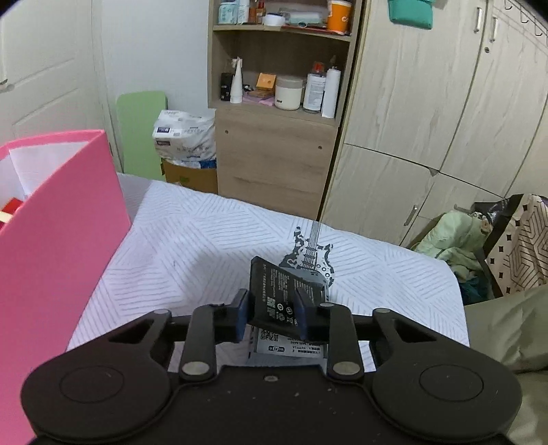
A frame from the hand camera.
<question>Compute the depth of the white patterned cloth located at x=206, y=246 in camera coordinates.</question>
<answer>24.0 cm</answer>
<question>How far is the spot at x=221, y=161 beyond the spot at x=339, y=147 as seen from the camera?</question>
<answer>18.1 cm</answer>
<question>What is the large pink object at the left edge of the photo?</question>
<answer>An open-topped box or bin</answer>
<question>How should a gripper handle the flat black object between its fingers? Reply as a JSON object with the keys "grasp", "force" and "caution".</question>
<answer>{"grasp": "pinch it by opposite side edges", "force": "gentle but firm", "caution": "lift it straight up before moving sideways"}</answer>
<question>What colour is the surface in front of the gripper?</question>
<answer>White</answer>
